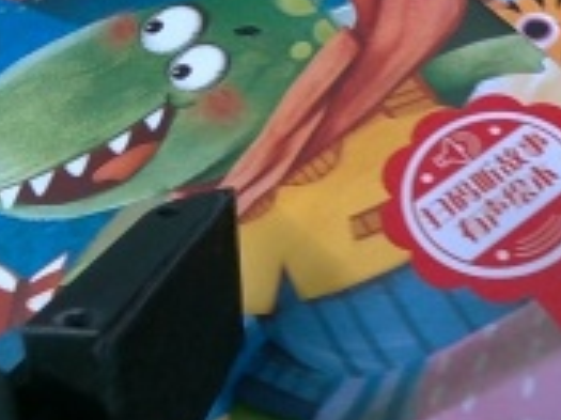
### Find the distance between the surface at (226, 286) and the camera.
I'd say 8.6 centimetres.

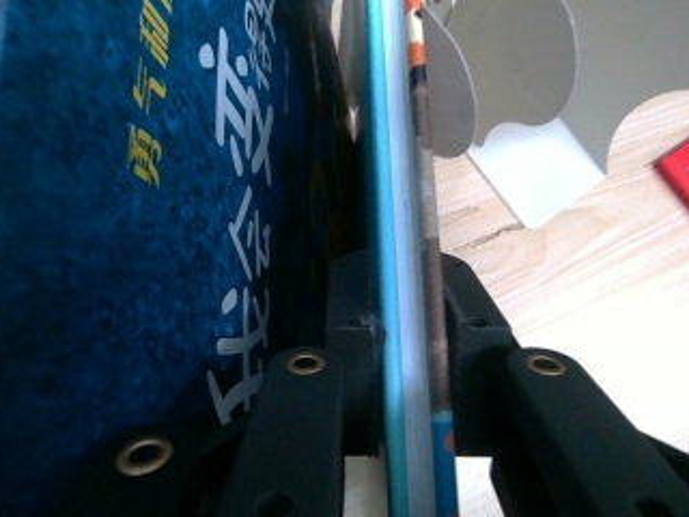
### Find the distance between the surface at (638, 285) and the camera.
I'd say 34.8 centimetres.

